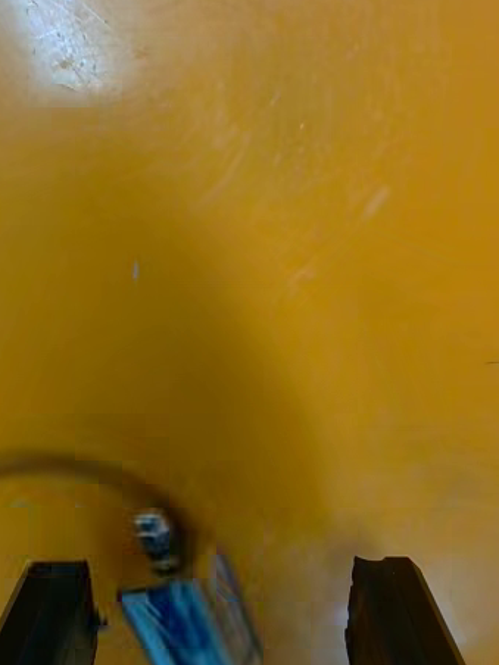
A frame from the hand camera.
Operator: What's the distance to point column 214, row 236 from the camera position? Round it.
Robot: Approx. 4 in
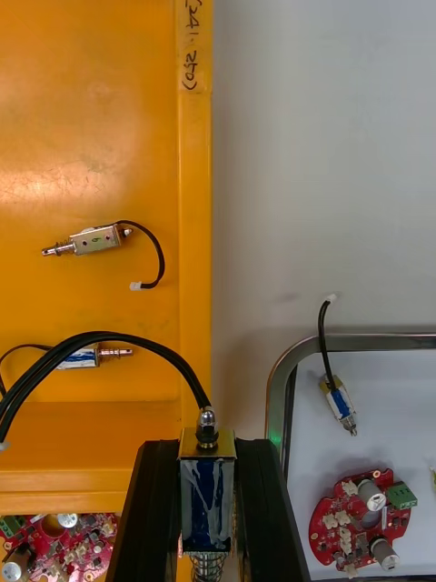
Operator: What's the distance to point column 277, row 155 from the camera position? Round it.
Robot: Approx. 9 in
